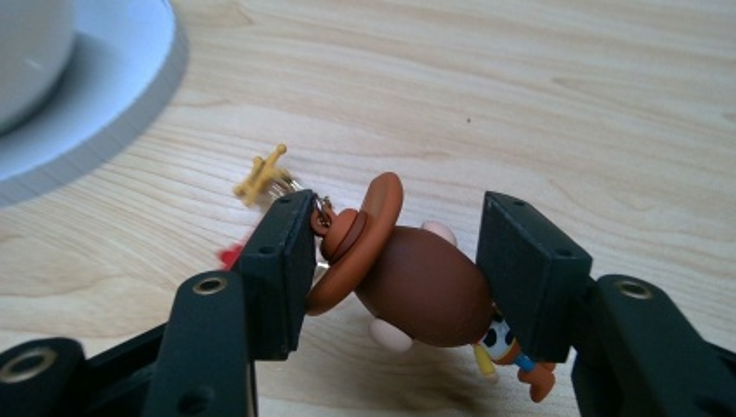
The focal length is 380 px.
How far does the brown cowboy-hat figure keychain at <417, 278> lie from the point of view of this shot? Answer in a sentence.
The brown cowboy-hat figure keychain at <417, 278> appears at a camera distance of 8.9 cm.
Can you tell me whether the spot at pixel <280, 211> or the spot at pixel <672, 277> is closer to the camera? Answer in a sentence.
Between the spot at pixel <280, 211> and the spot at pixel <672, 277>, the one that comes first in depth is the spot at pixel <280, 211>.
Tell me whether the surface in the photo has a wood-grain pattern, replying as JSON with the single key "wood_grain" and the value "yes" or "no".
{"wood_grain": "yes"}
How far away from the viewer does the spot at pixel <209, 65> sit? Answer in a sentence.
The depth at the spot at pixel <209, 65> is 20.6 cm.
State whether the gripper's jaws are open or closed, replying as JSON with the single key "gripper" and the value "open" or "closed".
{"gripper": "open"}
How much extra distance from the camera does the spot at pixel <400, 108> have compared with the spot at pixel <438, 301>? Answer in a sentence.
In this image, the spot at pixel <400, 108> is behind the spot at pixel <438, 301> by roughly 9.7 cm.
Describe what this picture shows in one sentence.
A black two-fingered gripper is around a small figure keychain with a brown hat, above a light wood-grain surface, with part of a white dish visible at the upper left.
